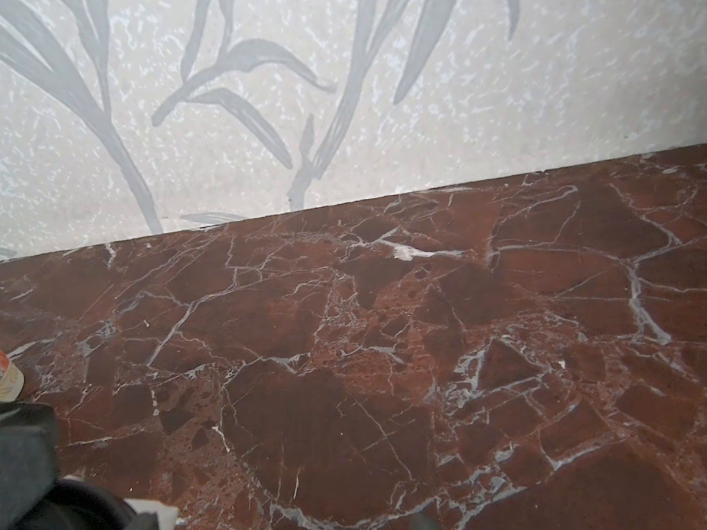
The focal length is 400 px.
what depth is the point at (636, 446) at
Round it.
about 27 cm
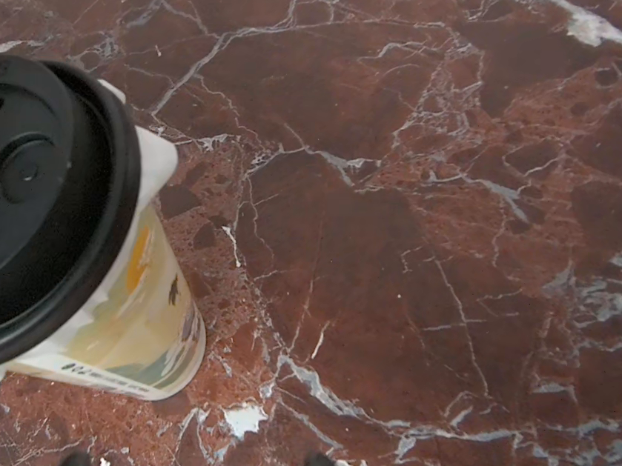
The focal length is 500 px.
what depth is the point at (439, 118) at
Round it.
about 33 cm
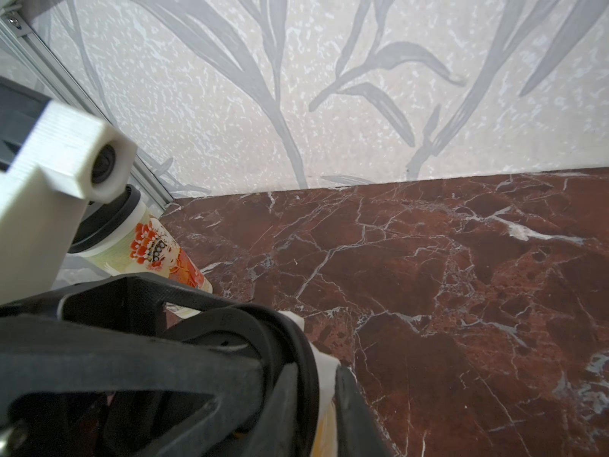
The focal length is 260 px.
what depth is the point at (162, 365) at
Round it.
about 8 cm
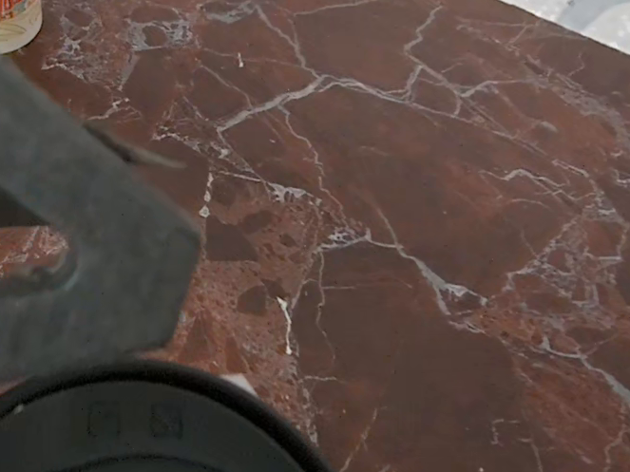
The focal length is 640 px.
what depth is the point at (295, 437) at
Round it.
about 10 cm
